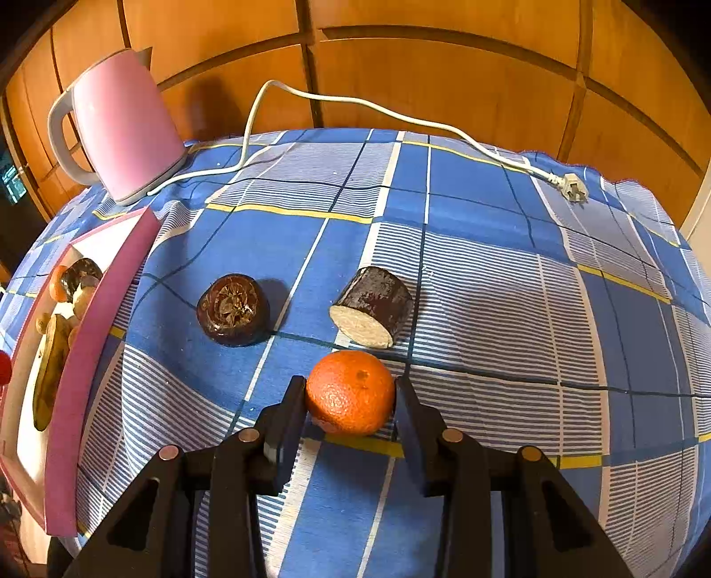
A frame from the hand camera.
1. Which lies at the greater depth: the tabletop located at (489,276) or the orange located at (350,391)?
The tabletop
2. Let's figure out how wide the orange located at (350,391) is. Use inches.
Approx. 1.4 inches
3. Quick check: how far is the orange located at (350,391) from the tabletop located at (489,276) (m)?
Approx. 0.127 meters
